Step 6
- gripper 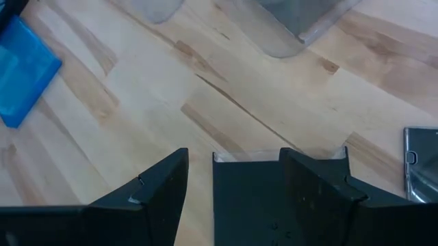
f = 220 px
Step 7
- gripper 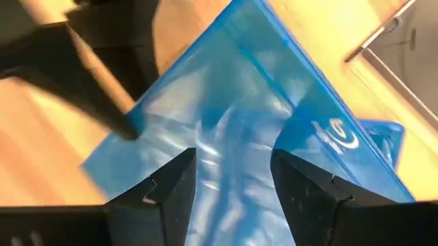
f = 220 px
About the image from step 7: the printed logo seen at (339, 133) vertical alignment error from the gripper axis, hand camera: 1.4 cm up
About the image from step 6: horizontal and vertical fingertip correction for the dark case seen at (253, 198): 2.2 cm to the right, 8.2 cm down
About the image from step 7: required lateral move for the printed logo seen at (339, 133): right
